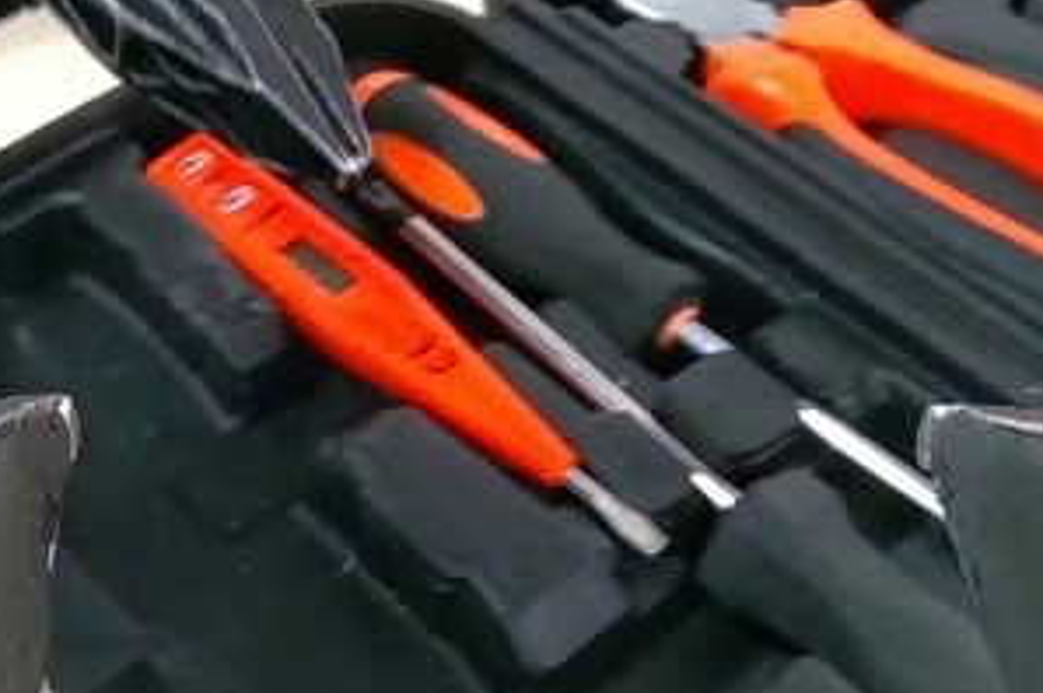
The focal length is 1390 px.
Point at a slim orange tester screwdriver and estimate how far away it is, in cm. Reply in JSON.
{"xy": [362, 313], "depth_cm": 23.6}
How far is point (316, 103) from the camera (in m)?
0.21
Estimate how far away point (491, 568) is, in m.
0.20
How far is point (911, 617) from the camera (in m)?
0.20
